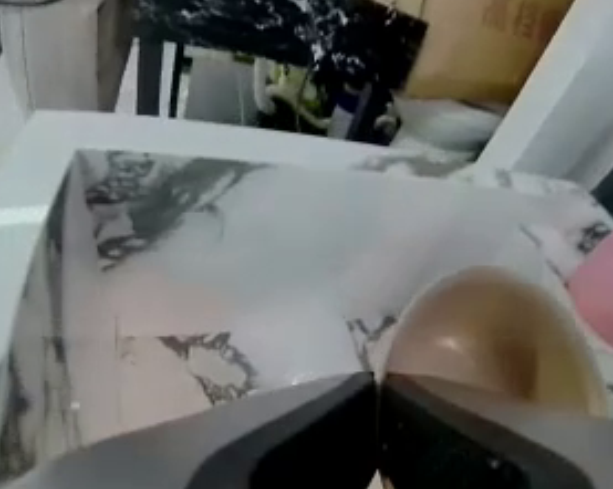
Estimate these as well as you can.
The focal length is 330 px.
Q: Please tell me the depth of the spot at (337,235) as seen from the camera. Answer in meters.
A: 0.206
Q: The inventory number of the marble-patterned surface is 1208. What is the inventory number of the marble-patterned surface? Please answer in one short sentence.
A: The inventory number of the marble-patterned surface is 1208.
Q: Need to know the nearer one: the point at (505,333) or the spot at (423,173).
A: point at (505,333)
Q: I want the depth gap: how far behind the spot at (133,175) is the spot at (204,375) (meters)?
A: 0.102
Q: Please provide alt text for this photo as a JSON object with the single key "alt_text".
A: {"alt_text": "A close view from a gripper over a white surface with dark marbled patterns, with assorted items in the background."}
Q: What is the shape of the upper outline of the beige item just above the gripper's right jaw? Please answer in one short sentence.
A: Its upper outline is rounded.
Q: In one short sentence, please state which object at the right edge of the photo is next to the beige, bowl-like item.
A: A partly visible pink object is next to the beige, bowl-like item.
